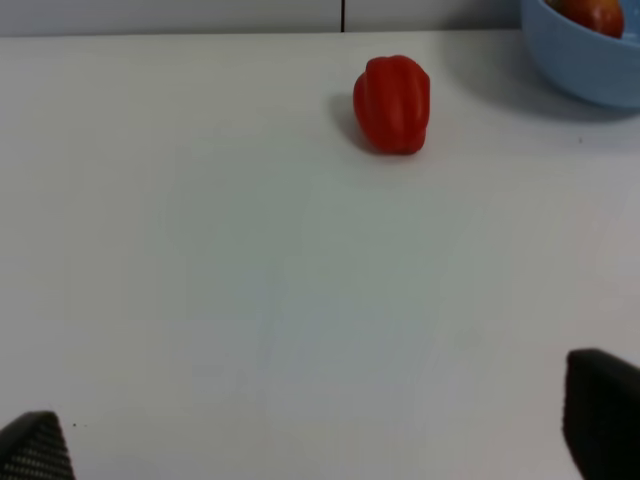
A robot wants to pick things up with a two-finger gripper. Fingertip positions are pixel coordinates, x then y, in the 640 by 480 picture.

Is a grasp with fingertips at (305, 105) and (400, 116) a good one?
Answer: No

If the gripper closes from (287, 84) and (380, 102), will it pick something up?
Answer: No

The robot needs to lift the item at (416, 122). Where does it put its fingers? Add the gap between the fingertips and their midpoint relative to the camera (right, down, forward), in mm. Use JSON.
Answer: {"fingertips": [[342, 101], [439, 105]], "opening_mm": 86, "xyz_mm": [64, -118, 543]}

